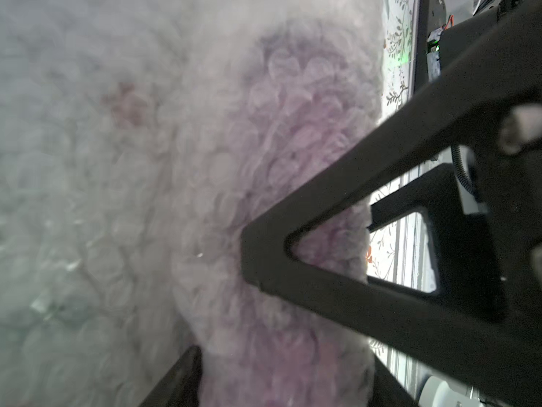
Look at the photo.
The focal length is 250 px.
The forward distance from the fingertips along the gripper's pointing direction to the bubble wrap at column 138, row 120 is 0.015 meters.
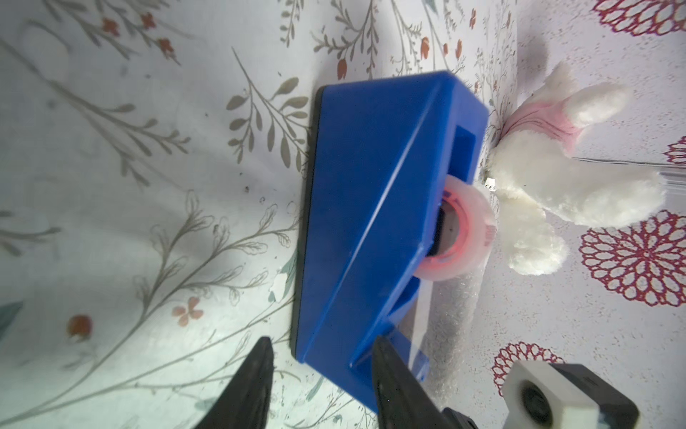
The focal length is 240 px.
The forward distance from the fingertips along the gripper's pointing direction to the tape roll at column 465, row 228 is 0.027 meters.
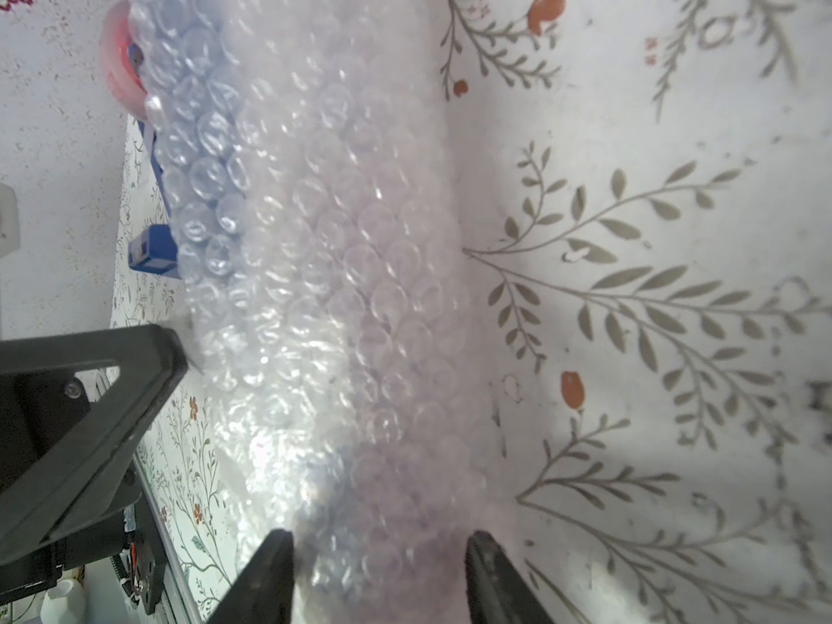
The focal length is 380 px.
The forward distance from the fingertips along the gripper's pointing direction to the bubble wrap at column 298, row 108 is 0.048 meters.
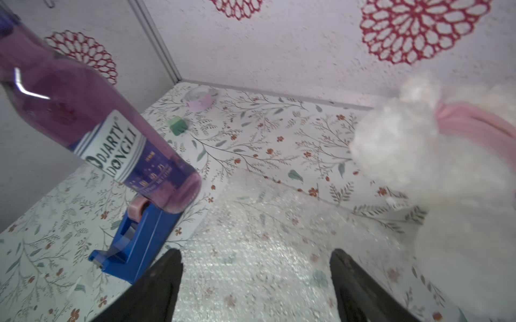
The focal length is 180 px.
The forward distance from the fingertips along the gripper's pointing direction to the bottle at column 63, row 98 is 0.056 meters.
